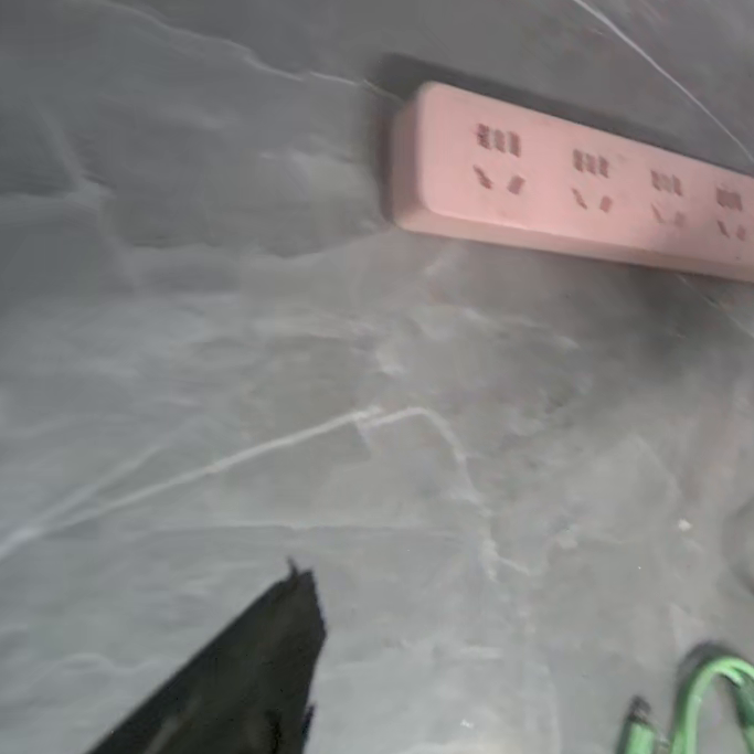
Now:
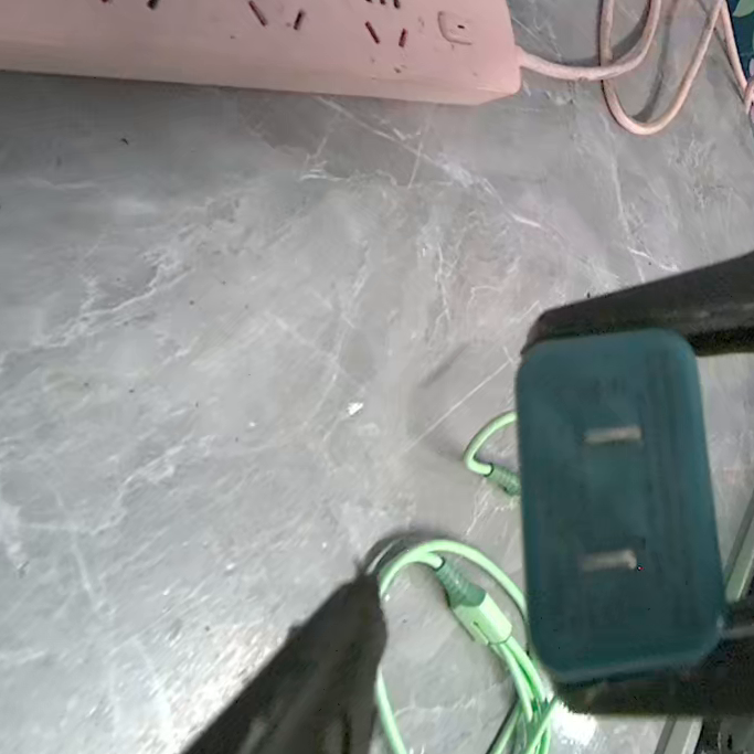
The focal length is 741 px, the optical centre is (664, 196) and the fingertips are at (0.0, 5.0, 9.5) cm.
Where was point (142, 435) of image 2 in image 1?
[560, 510]
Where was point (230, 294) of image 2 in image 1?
[615, 415]
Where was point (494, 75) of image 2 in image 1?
out of view
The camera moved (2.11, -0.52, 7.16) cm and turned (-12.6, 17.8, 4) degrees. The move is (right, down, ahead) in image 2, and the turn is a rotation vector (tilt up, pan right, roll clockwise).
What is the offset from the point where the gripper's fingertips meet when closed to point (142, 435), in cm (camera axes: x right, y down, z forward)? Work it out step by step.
Match in image 1: (560, 510)
Lens distortion: small
Without the rotation = (560, 510) rotated by (12.6, -17.8, -4) degrees = (340, 364)
Parallax in x = 340 - 142 = 198 px
Pixels from centre = 340 - 664 = -324 px
Depth = (focal length × move right - pixels from centre × move ahead) / parallax = (741 × 2.11 - (-324) × 7.16) / 198 = (1563.51 - (-2319.84)) / 198 = 3883.35 / 198 = 19.6 cm
Right of the camera ≈ -13.8 cm
Down from the camera ≈ 5.9 cm
Offset = (right, down, depth) - fingertips = (-13.8, 5.9, 19.6) - (0.0, 5.0, 9.5) = (-13.8, 0.9, 10.1) cm
Is that point where the fingertips would close? no
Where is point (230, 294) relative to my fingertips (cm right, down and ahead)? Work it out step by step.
Match in image 1: (615, 415)
Lens distortion: small
Without the rotation = (615, 415) rotated by (12.6, -17.8, -4) degrees = (388, 265)
Parallax in x = 388 - 230 = 158 px
Pixels from centre = 388 - 664 = -276 px
Depth = (focal length × move right - pixels from centre × move ahead) / parallax = (741 × 2.11 - (-276) × 7.16) / 158 = (1563.51 - (-1976.16)) / 158 = 3539.67 / 158 = 22.4 cm
Right of the camera ≈ -13.1 cm
Down from the camera ≈ 2.8 cm
Offset = (right, down, depth) - fingertips = (-13.1, 2.8, 22.4) - (0.0, 5.0, 9.5) = (-13.1, -2.2, 12.9) cm
Is that point where the fingertips would close? no
